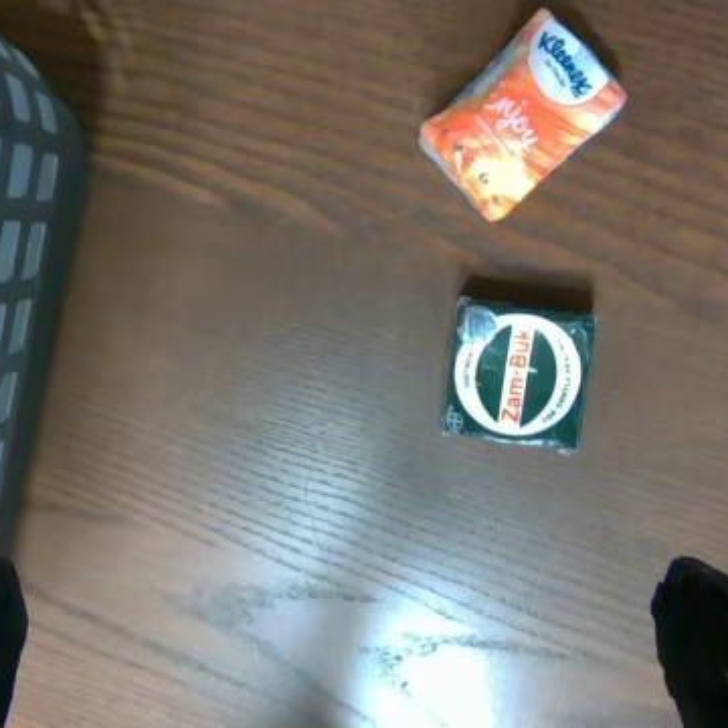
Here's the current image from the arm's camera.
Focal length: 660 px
With 12 o'clock as straight ahead, which is closer to the direction of the orange Kleenex tissue pack at (540, 102) for a viewer at the camera looking where it looks: 3 o'clock or 9 o'clock? Answer in JSON.
Answer:
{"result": "3 o'clock"}
If a conveyor moved the orange Kleenex tissue pack at (540, 102) sideways until it reached the gripper, would it carry the orange Kleenex tissue pack at (540, 102) right or left in the camera image? Answer in JSON.
Answer:
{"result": "left"}
